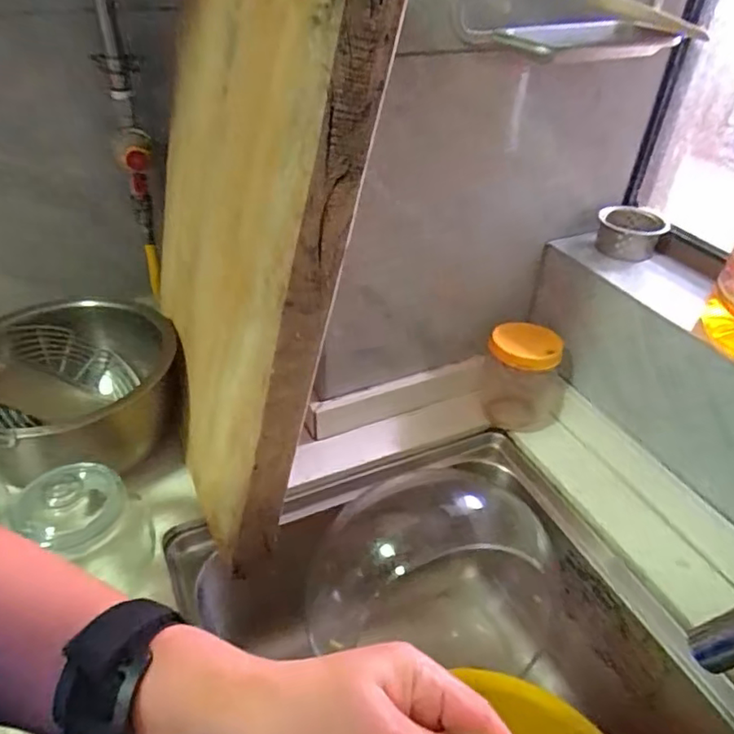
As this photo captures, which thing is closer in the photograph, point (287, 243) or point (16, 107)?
point (287, 243)

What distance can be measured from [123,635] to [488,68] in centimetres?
53.4

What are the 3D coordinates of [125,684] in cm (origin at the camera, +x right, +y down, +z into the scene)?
(-10.4, 13.6, 25.2)

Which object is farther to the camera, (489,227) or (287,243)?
(489,227)

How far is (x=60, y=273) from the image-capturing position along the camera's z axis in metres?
0.77

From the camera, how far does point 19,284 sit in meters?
0.76

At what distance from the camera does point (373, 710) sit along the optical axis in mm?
237

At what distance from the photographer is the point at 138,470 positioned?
635 mm

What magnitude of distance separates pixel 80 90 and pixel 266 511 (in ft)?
1.79

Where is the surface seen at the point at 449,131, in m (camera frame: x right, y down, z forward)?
(0.086, -0.245, 0.604)

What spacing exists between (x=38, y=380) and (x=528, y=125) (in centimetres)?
59.9

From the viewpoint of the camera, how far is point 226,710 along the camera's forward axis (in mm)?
240

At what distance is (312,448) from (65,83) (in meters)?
0.52

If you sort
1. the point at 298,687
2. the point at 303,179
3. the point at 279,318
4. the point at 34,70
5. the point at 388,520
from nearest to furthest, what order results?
1. the point at 298,687
2. the point at 303,179
3. the point at 279,318
4. the point at 388,520
5. the point at 34,70

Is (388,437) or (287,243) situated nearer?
(287,243)

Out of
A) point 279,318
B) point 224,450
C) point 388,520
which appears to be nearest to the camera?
point 279,318

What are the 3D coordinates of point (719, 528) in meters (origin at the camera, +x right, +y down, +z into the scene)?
(0.347, 0.159, 0.580)

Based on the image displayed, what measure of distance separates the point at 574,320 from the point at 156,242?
0.53 metres

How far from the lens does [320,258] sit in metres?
0.37

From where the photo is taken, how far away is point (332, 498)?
2.187ft

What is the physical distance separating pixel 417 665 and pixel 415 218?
17.39 inches

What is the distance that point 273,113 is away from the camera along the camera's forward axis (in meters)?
0.38

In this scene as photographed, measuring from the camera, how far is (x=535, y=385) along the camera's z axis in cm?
73.9
